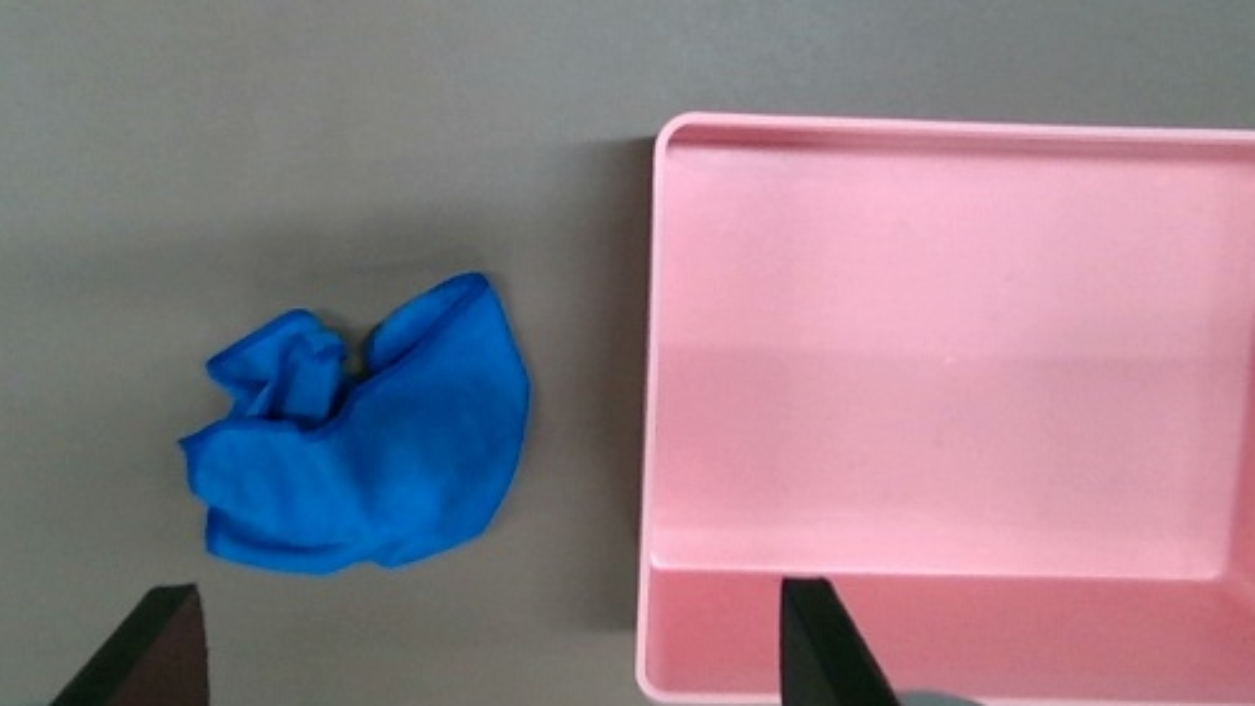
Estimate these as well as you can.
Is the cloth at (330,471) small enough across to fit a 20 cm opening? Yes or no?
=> Yes
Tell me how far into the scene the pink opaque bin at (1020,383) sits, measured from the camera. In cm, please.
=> 48.3 cm
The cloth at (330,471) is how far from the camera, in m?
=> 0.443 m
